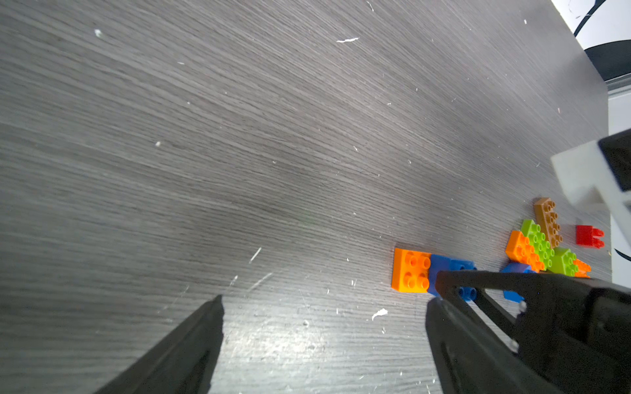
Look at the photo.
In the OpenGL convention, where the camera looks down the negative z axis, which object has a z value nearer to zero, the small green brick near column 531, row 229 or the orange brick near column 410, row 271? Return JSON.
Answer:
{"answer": "the orange brick"}
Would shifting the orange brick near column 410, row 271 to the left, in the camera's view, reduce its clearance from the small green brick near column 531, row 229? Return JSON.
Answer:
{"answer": "no"}
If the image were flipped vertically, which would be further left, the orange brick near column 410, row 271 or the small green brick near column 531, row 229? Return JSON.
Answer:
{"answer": "the orange brick"}
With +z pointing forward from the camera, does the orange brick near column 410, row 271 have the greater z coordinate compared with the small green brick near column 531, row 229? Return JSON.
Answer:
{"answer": "no"}
